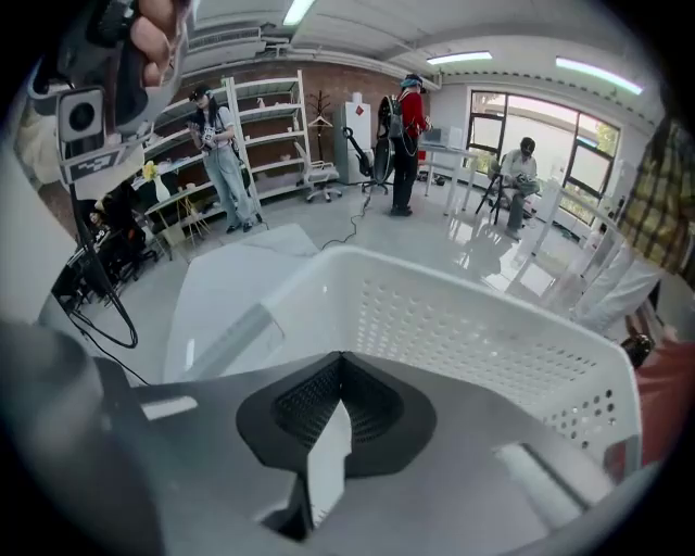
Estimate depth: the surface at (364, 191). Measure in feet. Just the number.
8.6

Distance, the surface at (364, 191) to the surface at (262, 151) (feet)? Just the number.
6.3

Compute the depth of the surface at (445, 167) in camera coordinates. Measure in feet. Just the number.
5.2

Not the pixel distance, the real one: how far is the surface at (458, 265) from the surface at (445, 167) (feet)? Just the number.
4.3

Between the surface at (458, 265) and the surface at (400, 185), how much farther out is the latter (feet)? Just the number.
1.7

